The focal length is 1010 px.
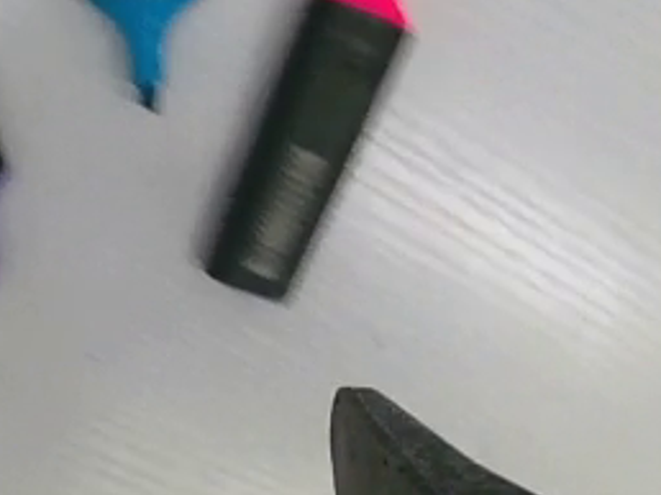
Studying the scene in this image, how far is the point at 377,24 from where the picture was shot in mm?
241

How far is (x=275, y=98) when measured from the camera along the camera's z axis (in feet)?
0.804

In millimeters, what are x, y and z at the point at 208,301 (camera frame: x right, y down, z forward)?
(-32, 14, 256)

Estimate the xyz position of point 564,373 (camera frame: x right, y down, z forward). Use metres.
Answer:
(0.064, 0.035, 0.291)

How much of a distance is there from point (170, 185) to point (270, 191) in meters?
0.025

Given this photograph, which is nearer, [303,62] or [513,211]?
[303,62]

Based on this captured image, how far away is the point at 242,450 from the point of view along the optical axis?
0.878 ft

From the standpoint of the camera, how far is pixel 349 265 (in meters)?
0.265

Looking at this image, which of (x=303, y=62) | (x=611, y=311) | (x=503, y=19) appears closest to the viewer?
(x=303, y=62)

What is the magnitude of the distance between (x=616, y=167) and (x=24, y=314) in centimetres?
16.0

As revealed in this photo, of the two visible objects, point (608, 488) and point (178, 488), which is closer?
point (178, 488)

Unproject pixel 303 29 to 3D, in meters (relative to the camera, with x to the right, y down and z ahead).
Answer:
(-0.007, -0.052, 0.243)

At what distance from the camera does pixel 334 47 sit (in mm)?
240

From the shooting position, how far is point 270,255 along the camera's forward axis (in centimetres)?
24.7

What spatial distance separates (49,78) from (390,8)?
3.24 inches

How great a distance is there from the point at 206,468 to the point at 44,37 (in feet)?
0.390

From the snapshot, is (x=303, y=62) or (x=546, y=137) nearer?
(x=303, y=62)

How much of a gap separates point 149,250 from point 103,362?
3.2 centimetres

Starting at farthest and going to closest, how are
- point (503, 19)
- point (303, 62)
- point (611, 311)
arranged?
point (611, 311) > point (503, 19) > point (303, 62)

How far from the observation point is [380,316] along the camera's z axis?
271mm

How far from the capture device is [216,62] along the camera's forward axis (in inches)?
9.58

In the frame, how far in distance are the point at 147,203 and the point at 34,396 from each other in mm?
57

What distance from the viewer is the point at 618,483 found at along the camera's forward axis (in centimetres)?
30.4
